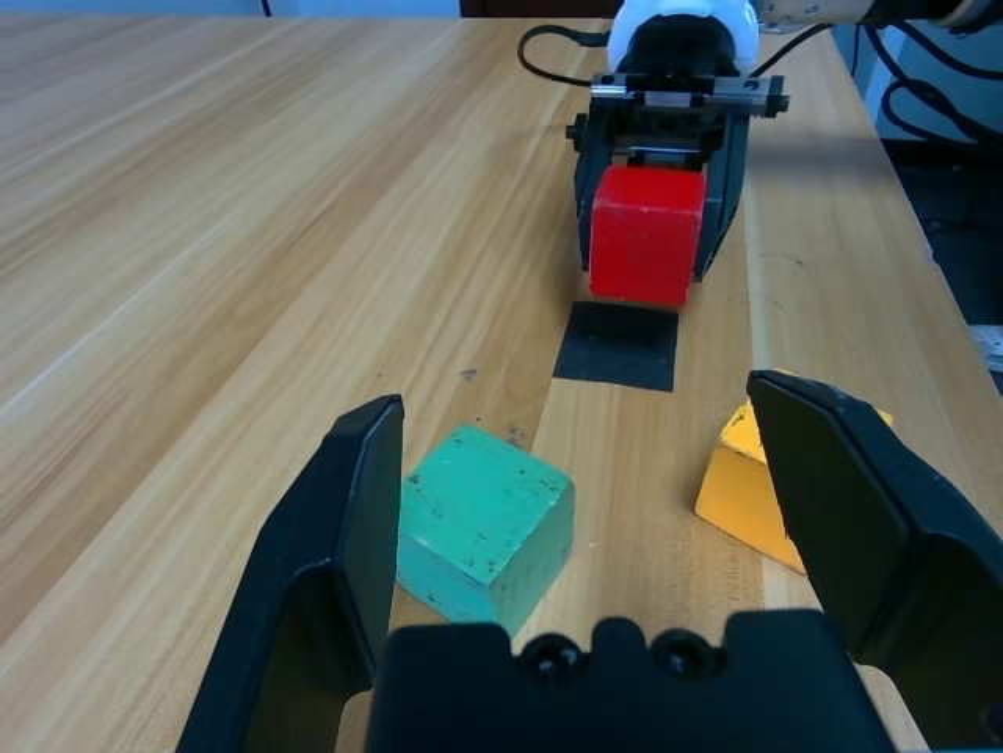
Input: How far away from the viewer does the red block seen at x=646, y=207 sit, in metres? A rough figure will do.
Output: 0.22 metres
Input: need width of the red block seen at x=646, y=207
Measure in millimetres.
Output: 38 millimetres
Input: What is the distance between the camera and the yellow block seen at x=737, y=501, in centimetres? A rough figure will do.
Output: 19 centimetres
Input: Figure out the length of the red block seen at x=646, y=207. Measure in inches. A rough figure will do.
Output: 2 inches
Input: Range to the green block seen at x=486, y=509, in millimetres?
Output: 166 millimetres
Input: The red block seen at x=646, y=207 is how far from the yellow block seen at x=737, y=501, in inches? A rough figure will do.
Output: 4 inches
